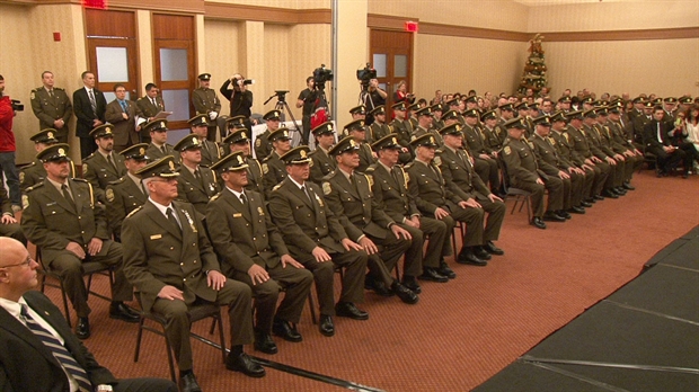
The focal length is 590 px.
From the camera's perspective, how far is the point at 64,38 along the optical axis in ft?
26.3

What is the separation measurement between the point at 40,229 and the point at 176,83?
20.2 ft

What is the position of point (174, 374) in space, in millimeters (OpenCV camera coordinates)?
(-956, 975, 3244)

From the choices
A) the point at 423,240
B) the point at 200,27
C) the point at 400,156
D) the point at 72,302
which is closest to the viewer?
the point at 72,302

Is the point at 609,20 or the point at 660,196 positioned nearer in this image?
the point at 660,196

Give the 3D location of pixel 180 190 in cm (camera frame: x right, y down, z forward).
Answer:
(-138, -4, 486)

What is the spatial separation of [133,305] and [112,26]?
552 centimetres

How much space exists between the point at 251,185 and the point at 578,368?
3858mm

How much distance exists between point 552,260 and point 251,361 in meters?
3.43

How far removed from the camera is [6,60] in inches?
316

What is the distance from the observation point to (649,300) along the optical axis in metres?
2.94

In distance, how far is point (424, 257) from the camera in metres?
5.16

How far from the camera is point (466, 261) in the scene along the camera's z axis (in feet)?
18.7

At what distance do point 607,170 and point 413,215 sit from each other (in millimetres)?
4529

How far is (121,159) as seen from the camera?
17.7 feet

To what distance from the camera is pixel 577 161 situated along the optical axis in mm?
7996

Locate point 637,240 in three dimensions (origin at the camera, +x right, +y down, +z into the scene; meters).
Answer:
(3.16, 0.49, 6.52)

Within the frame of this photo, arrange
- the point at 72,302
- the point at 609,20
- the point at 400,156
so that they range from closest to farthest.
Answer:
1. the point at 72,302
2. the point at 400,156
3. the point at 609,20

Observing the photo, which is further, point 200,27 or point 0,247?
point 200,27

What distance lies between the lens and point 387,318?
14.4ft

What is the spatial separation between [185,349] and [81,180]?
1869mm

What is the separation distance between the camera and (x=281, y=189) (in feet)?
14.0

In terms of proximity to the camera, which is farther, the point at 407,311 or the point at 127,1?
the point at 127,1
